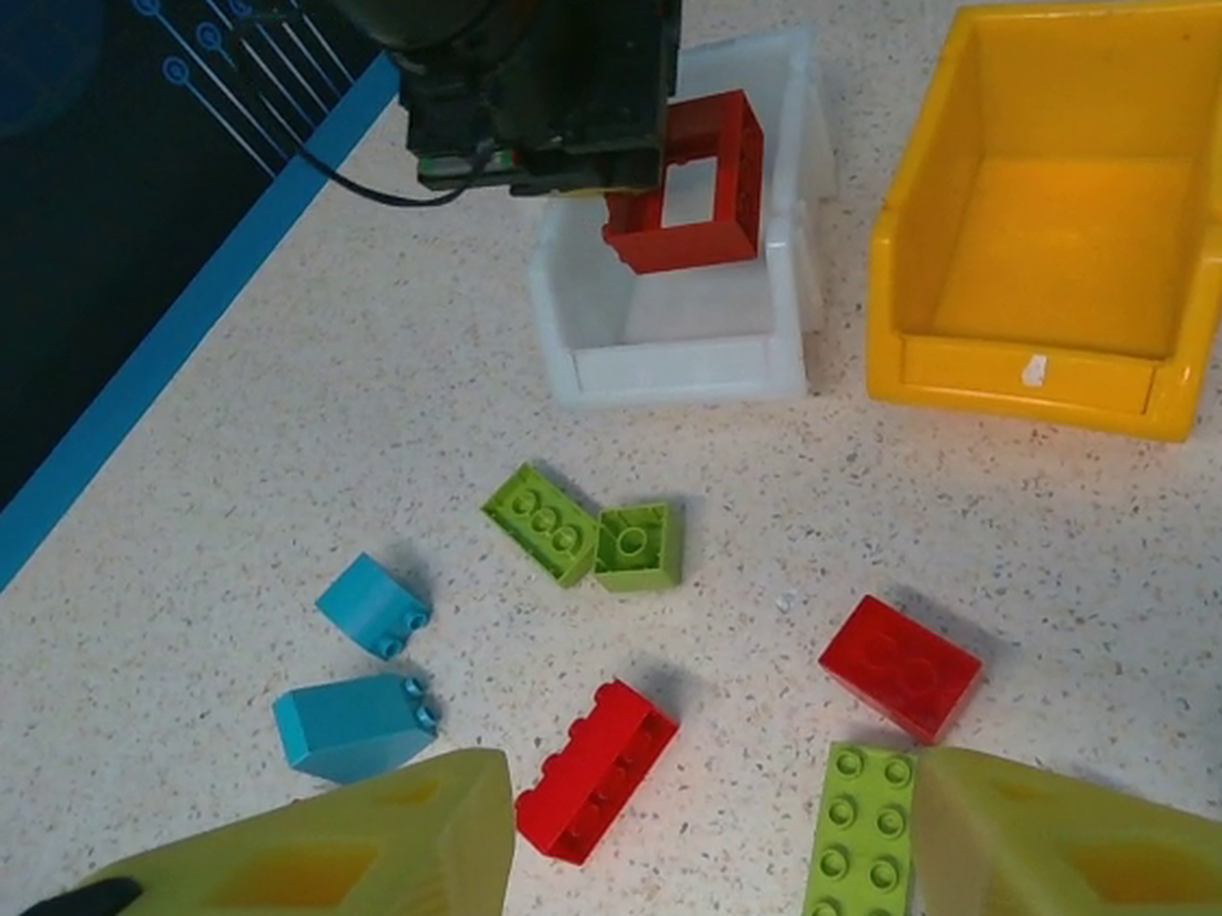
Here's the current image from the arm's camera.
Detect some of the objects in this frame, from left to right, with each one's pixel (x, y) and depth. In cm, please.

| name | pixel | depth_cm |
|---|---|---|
| blue toy block | [361, 728] | 34.1 |
| blue toy block | [365, 602] | 37.9 |
| green toy block | [554, 530] | 38.9 |
| red toy block | [582, 789] | 30.1 |
| white plastic bin | [611, 335] | 42.9 |
| green toy block | [639, 548] | 36.7 |
| red toy block | [726, 129] | 34.1 |
| red toy block | [910, 673] | 29.5 |

